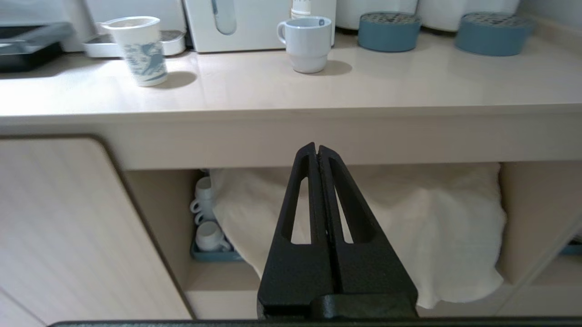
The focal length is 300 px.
How distant is pixel x=339, y=33 from pixel x=203, y=291?
(1) 34 cm
(2) 70 cm
(3) 299 cm
(4) 145 cm
2
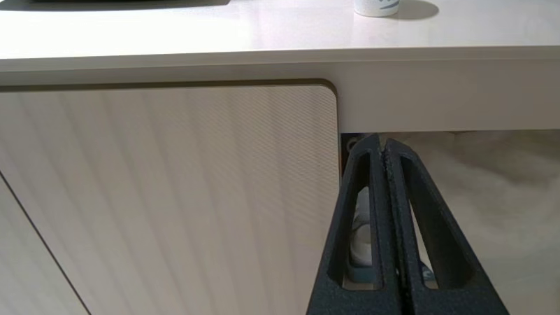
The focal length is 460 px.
How distant is pixel x=87, y=290 from pixel x=262, y=103?
(1) 132 cm
(2) 76 cm
(3) 229 cm
(4) 44 cm
4
